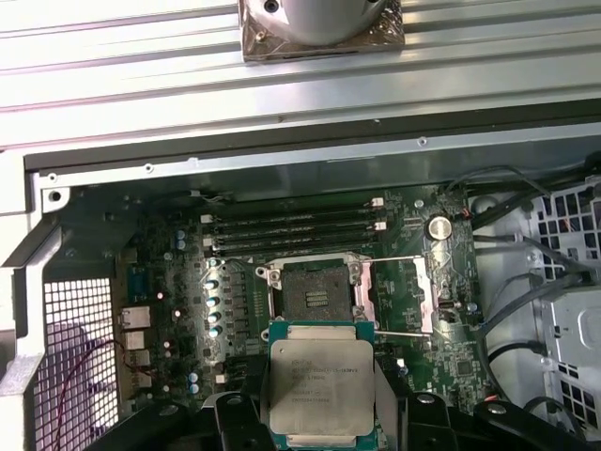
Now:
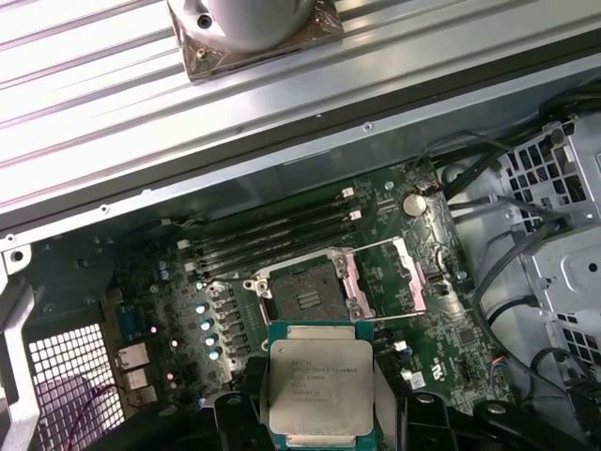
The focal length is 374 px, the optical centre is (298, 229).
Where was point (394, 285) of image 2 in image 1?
[403, 302]
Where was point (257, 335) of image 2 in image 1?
[259, 323]
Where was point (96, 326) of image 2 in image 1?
[106, 280]
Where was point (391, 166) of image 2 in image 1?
[424, 185]
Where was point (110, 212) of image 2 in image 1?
[153, 172]
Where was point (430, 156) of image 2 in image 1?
[466, 183]
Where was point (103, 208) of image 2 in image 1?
[148, 167]
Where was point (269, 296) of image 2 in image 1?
[279, 287]
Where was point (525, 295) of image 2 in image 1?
[530, 340]
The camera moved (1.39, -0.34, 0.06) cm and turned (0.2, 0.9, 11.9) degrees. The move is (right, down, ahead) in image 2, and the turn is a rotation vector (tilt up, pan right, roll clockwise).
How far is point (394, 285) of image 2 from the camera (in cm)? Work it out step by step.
In image 1: (403, 302)
Lens distortion: small
Corrected for the turn = (403, 302) rotated by (-0.2, -0.9, -11.9) degrees = (410, 280)
Shift in x = 410 - 394 = 16 px
Pixels from centre = 410 - 298 = 112 px
Depth = (focal length · move right - pixels from centre · move ahead) / shift = (374 · 1.39 - 112 · 0.06) / 16 = (519.86 - 6.72) / 16 = 513.14 / 16 = 32.1 cm
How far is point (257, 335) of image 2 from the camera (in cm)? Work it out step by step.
In image 1: (259, 323)
Lens distortion: small
Corrected for the turn = (259, 323) rotated by (-0.2, -0.9, -11.9) degrees = (273, 331)
Shift in x = 273 - 257 = 16 px
Pixels from centre = 273 - 298 = -25 px
Depth = (focal length · move right - pixels from centre · move ahead) / shift = (374 · 1.39 - (-25) · 0.06) / 16 = (519.86 - (-1.5)) / 16 = 521.36 / 16 = 32.6 cm
